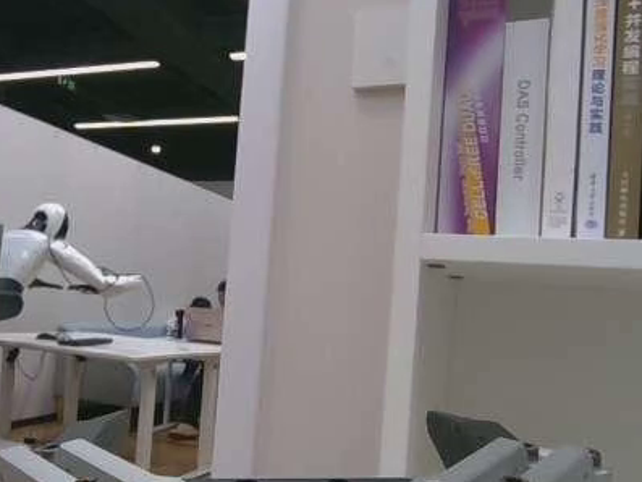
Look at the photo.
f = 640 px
Tell me how far into the scene the spot at (x=443, y=36) sits, measured from the camera.
[1] 0.17 m
[2] 0.35 m
[3] 0.24 m
[4] 0.50 m
=> 4
How far apart, point to point, are the spot at (x=374, y=363) and the spot at (x=199, y=225)?
[1] 4.99 m
[2] 8.25 m
[3] 1.83 m
[4] 3.02 m
=> 1
What's the as-the-crow-flies distance from the spot at (x=125, y=225) to the spot at (x=443, y=36)?
[1] 4.49 m
[2] 1.90 m
[3] 2.93 m
=> 1
Is it the spot at (x=75, y=152) or the spot at (x=568, y=355) that's closer to the camera?
[1] the spot at (x=568, y=355)
[2] the spot at (x=75, y=152)
=> 1
